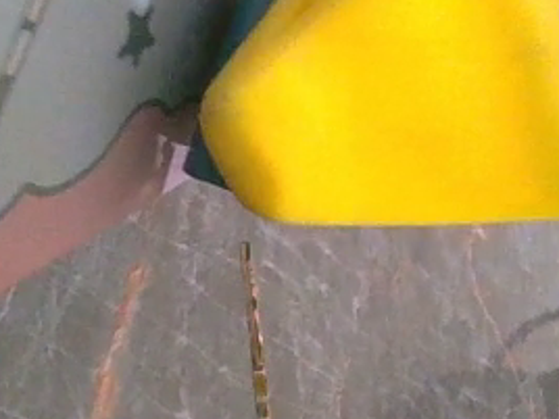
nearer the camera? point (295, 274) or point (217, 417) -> Point (217, 417)
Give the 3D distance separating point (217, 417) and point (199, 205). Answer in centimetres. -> Around 6.5 centimeters
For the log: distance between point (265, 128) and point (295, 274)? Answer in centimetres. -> Around 19.1 centimeters
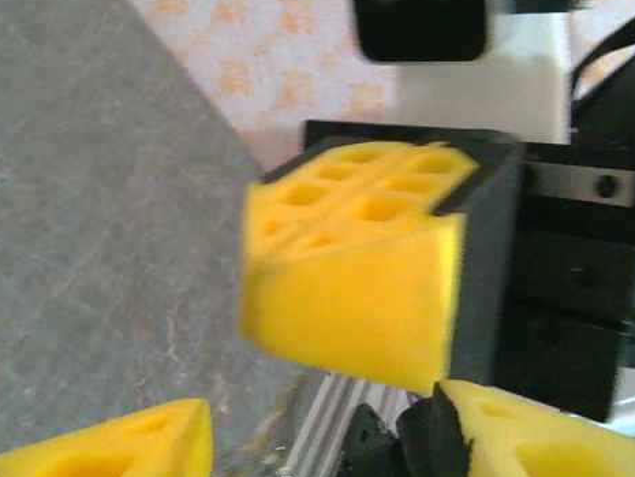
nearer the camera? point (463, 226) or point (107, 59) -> Point (463, 226)
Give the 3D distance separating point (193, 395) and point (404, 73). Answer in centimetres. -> Around 34.9 centimeters
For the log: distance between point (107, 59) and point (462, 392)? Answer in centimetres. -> Around 61.6 centimeters
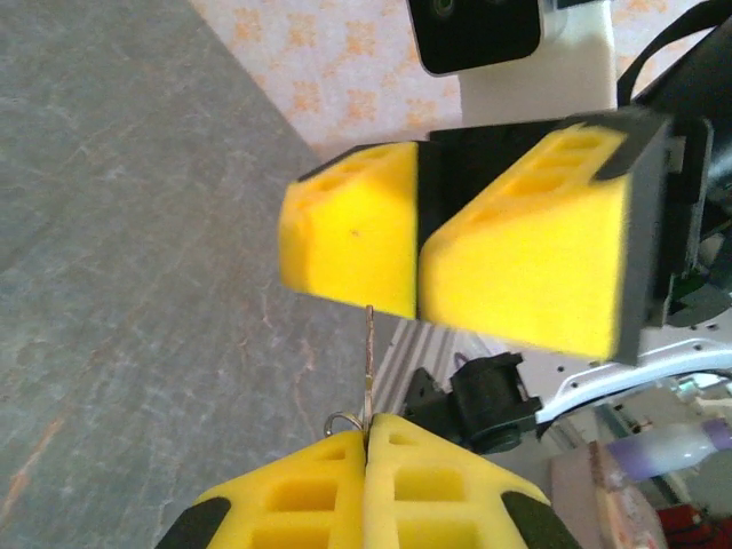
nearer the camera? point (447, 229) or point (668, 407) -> Point (447, 229)
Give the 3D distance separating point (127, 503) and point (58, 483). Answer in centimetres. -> Around 4.1 centimeters
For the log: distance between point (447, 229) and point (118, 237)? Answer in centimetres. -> Around 36.2 centimeters
